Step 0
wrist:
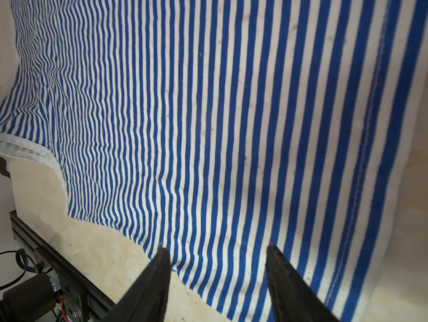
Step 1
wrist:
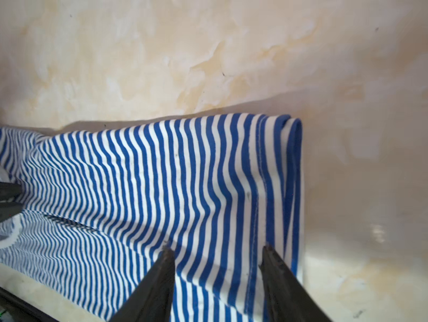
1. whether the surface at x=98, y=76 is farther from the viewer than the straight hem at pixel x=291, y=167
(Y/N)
Y.
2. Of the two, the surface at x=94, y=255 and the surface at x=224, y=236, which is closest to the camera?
The surface at x=224, y=236.
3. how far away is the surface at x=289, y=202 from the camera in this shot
4.1 inches.
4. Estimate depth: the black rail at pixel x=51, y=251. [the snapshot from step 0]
14.4 inches.
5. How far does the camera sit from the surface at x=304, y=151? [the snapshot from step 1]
4.1 inches.
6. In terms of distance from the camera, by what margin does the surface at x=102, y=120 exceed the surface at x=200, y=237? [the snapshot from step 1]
1.6 inches.
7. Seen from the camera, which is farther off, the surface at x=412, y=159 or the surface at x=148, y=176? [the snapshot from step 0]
The surface at x=148, y=176.
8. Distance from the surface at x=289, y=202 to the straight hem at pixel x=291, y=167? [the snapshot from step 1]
0.8 inches.
